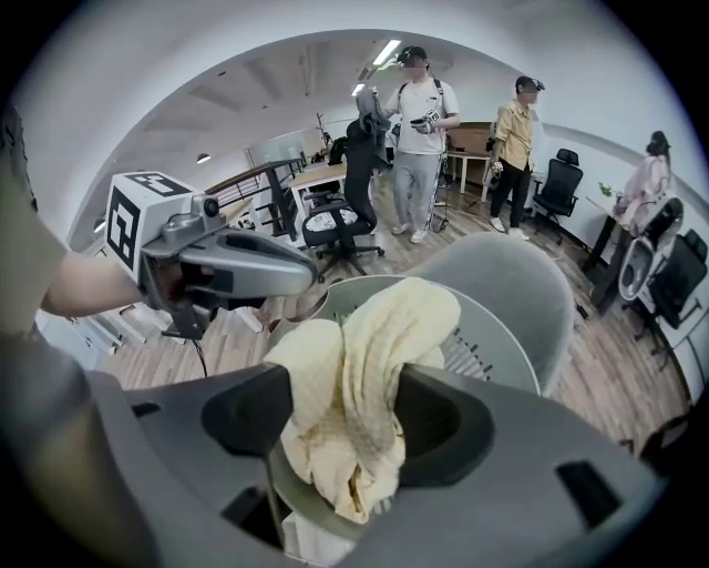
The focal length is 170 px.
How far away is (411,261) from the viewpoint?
1.443 m

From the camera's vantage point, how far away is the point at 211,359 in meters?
1.012

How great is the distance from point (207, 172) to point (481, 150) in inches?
337.36

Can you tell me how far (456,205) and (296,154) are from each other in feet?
22.113

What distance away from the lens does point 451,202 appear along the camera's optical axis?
7.398 feet

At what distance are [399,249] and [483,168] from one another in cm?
280.4

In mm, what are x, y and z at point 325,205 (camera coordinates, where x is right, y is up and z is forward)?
(-127, 460, 942)

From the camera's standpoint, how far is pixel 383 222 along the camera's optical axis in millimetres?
2107

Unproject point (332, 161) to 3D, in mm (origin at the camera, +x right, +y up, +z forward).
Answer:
(-204, 1826, 2188)

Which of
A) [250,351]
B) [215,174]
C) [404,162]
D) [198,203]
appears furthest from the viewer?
[215,174]

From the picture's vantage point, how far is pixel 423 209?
1.452m

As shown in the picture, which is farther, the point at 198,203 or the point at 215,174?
the point at 215,174

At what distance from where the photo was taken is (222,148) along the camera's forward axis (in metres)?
4.328

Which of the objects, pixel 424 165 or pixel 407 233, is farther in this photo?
pixel 407 233

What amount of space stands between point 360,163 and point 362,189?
6.71 inches

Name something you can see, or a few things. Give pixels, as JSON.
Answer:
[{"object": "yellow cloth", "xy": [349, 406]}]

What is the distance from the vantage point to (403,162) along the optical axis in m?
1.290

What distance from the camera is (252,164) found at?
5614 millimetres
